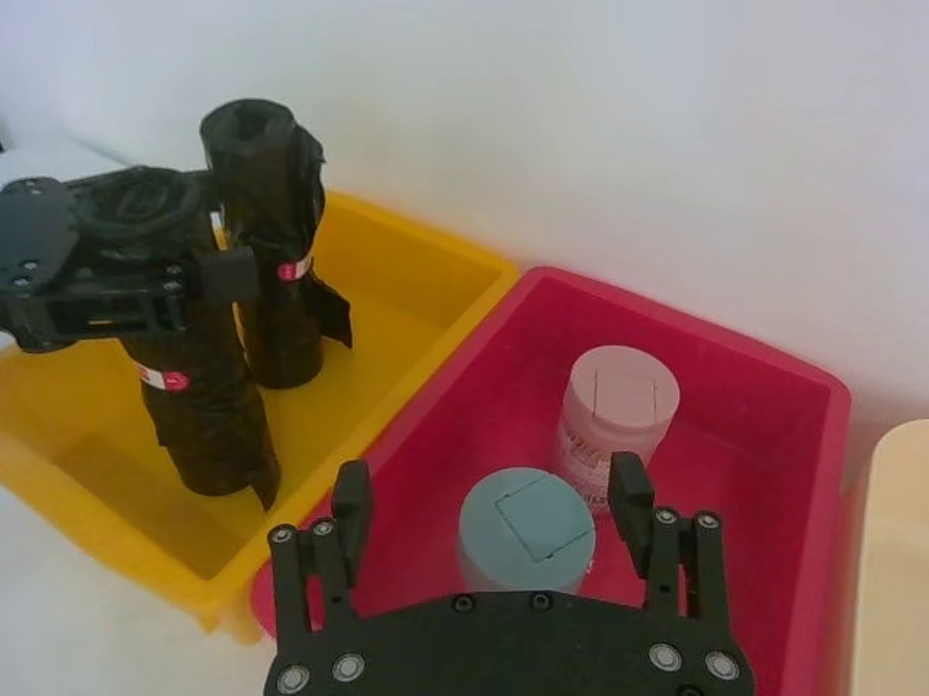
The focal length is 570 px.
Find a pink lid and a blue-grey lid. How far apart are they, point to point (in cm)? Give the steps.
Pink lid: at (620, 396), depth ≈ 25.4 cm
Blue-grey lid: at (526, 525), depth ≈ 20.4 cm
Offset across the image ≈ 6.3 cm
Depth offset = 25.4 − 20.4 = 5.0 cm
Straight-line distance = √(offset across the image² + depth offset²) = √(6.3² + 5.0²) = 8.0 cm
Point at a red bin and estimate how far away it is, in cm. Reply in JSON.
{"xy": [755, 434], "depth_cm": 31.5}
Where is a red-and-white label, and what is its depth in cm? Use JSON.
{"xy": [167, 379], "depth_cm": 23.5}
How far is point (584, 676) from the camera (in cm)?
9.6
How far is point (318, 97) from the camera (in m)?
0.377
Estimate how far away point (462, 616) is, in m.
0.108
